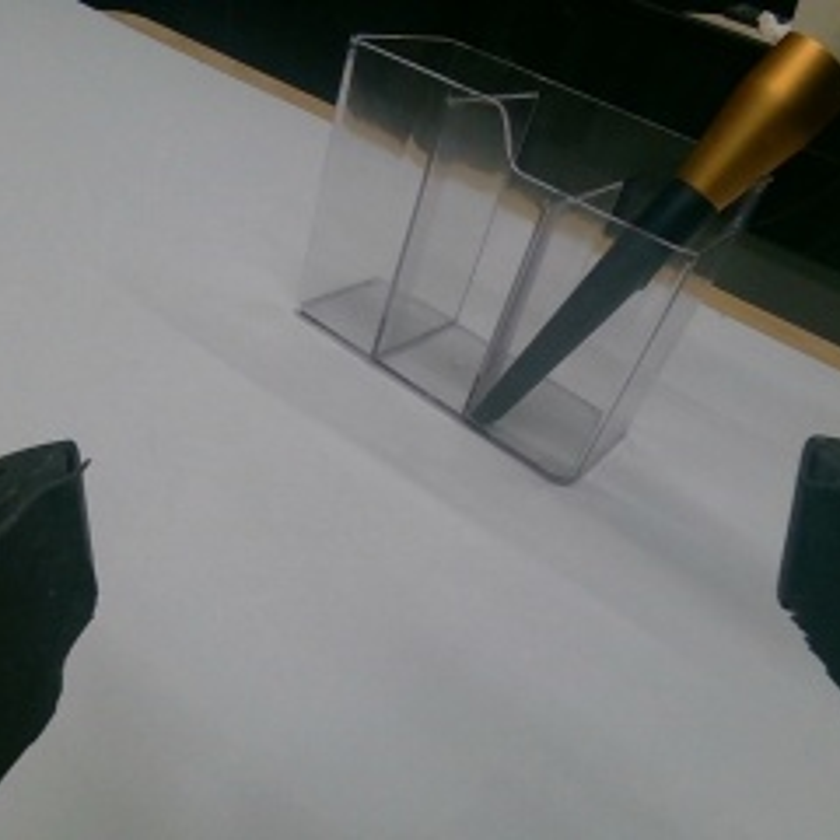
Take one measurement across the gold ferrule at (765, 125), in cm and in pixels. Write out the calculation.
Real span ≈ 2.5 cm
Opposite edges: (731, 91), (793, 152)
Span in the image = √((793 - 731)² + (152 - 91)²) = 87 px
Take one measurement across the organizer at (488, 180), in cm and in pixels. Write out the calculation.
Real span ≈ 11.6 cm
Opposite edges: (407, 380), (571, 91)
Span in the image = √((571 - 407)² + (380 - 91)²) = 332 px
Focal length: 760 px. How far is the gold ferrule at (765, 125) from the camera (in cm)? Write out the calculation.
Distance from the camera = focal length · real span / span in the image = 760 · 2.5 / 87 = 21.8 cm
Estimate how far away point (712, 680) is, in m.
0.204
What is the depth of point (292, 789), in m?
0.152
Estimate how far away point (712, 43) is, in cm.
102.1
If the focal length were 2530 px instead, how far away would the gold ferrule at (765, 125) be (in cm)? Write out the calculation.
Distance from the camera = focal length · real span / span in the image = 2530 · 2.5 / 87 = 72.7 cm
